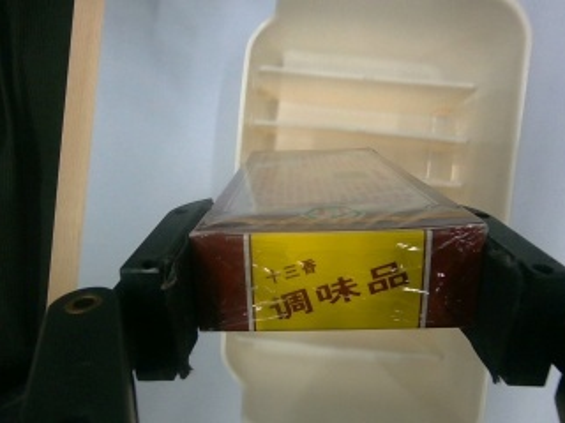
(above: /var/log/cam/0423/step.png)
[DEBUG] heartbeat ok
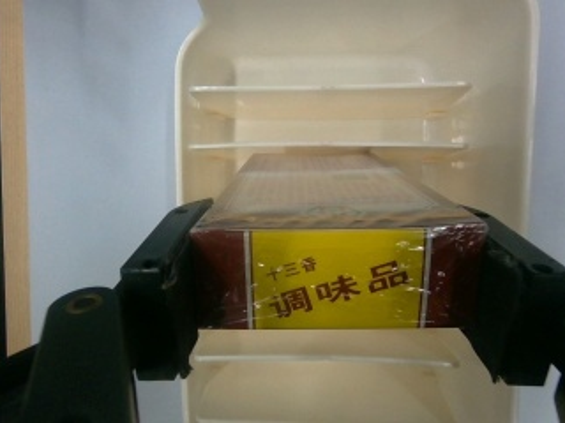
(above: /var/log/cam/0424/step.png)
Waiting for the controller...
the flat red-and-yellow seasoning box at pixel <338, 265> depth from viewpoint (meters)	0.077
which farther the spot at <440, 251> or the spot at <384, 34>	spot at <384, 34>
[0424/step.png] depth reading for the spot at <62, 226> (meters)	0.250
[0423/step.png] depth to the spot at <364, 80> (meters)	0.256
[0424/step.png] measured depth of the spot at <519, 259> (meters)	0.071
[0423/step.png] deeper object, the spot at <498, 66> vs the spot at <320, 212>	spot at <498, 66>
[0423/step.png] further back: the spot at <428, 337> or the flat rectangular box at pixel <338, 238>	spot at <428, 337>
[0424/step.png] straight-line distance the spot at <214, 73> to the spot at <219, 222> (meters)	0.156
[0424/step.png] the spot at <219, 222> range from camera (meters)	0.081
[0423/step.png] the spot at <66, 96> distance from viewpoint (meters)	0.287
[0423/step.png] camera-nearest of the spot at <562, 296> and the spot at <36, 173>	spot at <562, 296>
